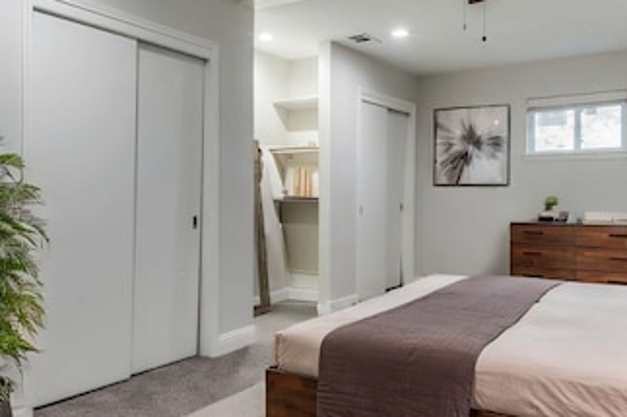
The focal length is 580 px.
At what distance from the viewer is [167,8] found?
12.2 ft

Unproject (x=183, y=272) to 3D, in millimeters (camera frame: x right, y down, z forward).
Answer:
(-883, 435, 3938)

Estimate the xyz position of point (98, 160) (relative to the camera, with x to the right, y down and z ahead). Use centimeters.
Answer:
(-123, -28, 331)

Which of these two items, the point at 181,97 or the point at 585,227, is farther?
the point at 585,227

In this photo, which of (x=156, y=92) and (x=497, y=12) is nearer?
(x=156, y=92)

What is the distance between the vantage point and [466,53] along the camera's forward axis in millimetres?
5898

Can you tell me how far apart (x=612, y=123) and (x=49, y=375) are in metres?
5.53

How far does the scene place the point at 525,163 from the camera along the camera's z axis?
20.6ft

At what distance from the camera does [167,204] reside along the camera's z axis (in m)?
3.81

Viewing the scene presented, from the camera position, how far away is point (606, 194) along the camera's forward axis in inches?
231

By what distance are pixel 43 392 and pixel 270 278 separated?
3094mm

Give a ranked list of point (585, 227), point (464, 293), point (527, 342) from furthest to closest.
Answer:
point (585, 227) → point (464, 293) → point (527, 342)

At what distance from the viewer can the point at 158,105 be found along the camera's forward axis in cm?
374

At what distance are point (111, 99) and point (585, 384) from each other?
281 centimetres

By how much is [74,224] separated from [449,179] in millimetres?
4590

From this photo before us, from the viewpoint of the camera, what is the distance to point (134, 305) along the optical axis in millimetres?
3594

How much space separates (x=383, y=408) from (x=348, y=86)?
12.9ft

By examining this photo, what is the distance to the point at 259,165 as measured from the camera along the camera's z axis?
5756mm

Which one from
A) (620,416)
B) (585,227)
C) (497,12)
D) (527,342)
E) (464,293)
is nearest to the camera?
(620,416)

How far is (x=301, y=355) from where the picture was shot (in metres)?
2.66

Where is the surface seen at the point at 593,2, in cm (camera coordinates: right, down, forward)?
(207, -152, 438)

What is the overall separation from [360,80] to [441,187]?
170cm

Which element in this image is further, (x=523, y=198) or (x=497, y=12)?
(x=523, y=198)
